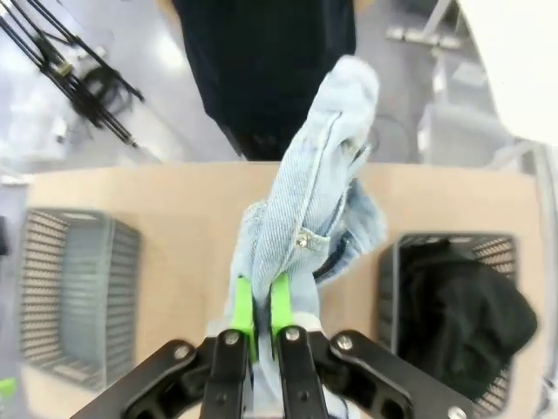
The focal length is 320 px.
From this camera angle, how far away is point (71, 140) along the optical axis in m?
1.631

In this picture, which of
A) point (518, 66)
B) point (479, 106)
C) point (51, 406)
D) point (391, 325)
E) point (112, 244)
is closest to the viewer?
point (391, 325)

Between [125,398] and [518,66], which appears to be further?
[518,66]

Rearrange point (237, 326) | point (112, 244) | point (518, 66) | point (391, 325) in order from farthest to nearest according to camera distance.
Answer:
point (518, 66)
point (112, 244)
point (391, 325)
point (237, 326)

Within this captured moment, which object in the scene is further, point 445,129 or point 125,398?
point 445,129

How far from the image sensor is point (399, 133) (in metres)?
1.513

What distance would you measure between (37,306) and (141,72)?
1652 millimetres

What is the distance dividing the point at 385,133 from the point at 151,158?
4.008 feet

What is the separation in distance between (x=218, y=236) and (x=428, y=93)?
5.126ft

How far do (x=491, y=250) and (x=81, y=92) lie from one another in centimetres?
161.1

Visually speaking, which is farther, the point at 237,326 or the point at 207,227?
the point at 207,227

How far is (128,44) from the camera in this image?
1.758 m

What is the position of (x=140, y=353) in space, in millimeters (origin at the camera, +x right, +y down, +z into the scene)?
(-261, 257, 525)

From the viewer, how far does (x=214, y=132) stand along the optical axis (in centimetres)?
156.3

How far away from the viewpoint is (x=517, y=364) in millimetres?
468

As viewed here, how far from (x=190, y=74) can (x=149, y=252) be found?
143.2 centimetres

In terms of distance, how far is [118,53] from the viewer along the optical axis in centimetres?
174.9

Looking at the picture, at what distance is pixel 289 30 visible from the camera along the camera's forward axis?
0.419m

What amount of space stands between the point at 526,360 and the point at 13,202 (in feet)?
8.497

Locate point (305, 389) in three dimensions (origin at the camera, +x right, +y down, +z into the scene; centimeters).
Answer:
(0.8, 4.8, 7.9)

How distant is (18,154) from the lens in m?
1.561

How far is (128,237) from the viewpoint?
0.509m

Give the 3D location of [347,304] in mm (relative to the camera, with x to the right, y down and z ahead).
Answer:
(118, 149, 522)
